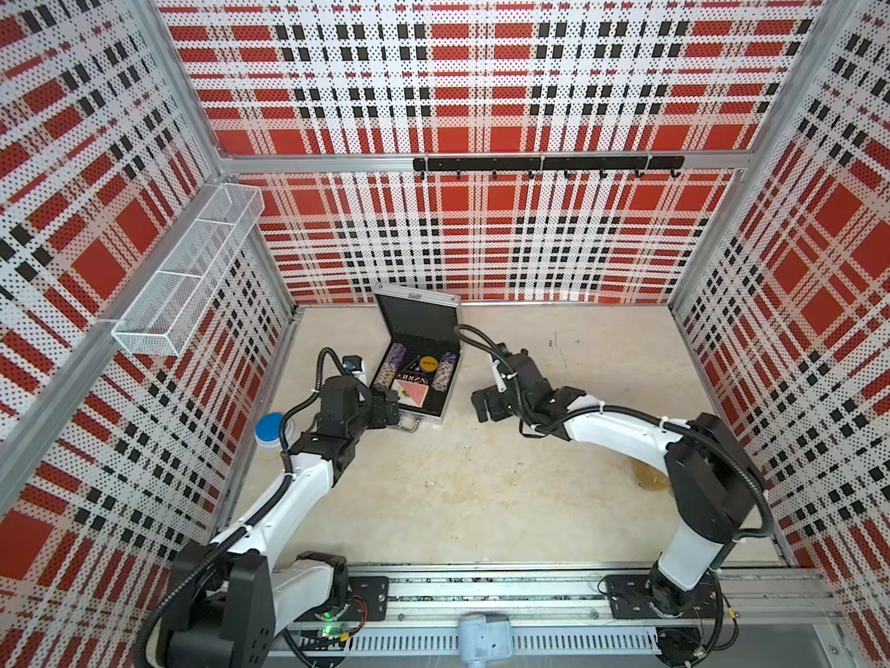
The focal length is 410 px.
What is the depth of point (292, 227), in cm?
106.1
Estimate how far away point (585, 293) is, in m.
1.263
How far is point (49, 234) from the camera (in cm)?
55.5
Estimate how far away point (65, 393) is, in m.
0.543
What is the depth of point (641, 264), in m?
1.165
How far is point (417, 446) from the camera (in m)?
0.956
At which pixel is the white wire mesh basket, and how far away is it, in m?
(163, 319), 0.693 m
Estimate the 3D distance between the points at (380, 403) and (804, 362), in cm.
83.2
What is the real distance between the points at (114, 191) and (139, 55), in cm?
26.6
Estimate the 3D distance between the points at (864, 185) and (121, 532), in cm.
135.5
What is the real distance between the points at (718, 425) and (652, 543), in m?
0.446
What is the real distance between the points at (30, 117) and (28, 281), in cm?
21.7
